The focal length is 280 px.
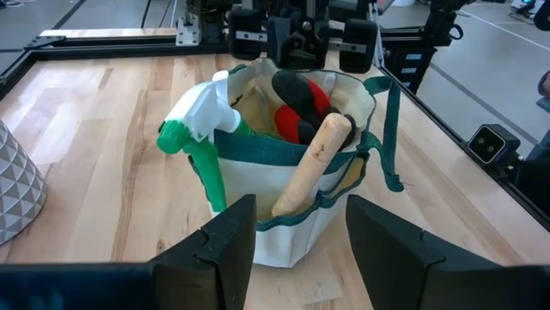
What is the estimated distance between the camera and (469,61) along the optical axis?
2857 mm

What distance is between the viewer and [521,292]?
39 millimetres

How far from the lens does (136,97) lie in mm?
496

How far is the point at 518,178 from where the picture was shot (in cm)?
37.7

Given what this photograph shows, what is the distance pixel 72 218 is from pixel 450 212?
0.450 m

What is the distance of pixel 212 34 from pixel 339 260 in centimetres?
55.6

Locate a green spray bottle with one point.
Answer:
(196, 132)

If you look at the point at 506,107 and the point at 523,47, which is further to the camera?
the point at 523,47

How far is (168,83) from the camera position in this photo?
21.04 inches

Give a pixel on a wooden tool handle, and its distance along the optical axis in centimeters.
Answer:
(311, 164), 18.0 centimeters

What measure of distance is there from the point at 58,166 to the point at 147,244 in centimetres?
18.6

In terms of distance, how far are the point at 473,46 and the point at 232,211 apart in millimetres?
4027

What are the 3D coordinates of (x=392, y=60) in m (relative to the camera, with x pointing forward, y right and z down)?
(0.762, 0.316, -0.266)

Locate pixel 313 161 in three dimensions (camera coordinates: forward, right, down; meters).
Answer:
(0.179, 0.023, 0.003)

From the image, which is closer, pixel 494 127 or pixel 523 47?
pixel 494 127

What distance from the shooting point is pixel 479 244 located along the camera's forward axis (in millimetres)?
316

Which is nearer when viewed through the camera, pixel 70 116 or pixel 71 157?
pixel 71 157

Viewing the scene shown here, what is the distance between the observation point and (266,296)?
0.262 m

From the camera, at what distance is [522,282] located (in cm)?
3.8
